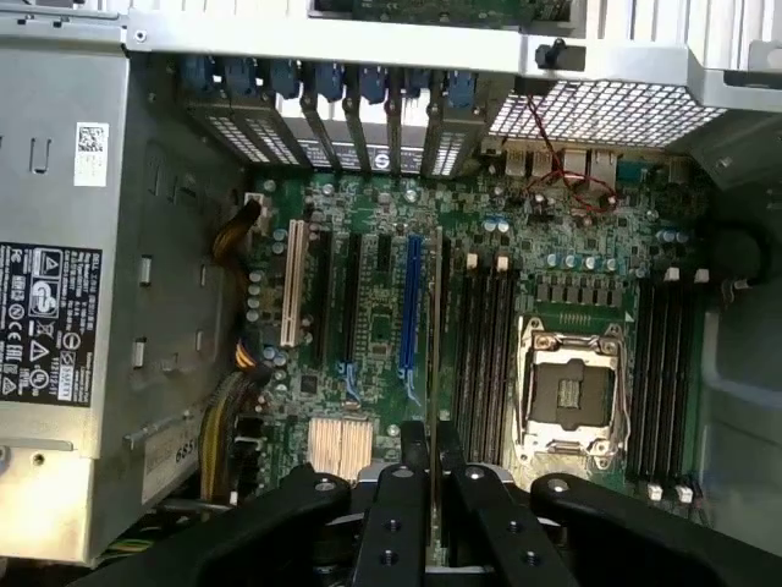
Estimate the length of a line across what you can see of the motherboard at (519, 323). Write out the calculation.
Real size ≈ 31.5 cm
Endpoints: (245, 311), (698, 332)
Apparent size = √((698 − 245)² + (332 − 311)²) = 453 px
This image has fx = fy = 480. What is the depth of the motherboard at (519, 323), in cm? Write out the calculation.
Distance from the camera = focal length × real size / apparent size = 480 × 31.5 / 453 = 33.4 cm
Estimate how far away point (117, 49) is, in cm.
19.1
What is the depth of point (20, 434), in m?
0.19
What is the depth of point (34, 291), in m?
0.19
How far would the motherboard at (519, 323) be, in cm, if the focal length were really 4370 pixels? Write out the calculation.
Distance from the camera = focal length × real size / apparent size = 4370 × 31.5 / 453 = 303.9 cm
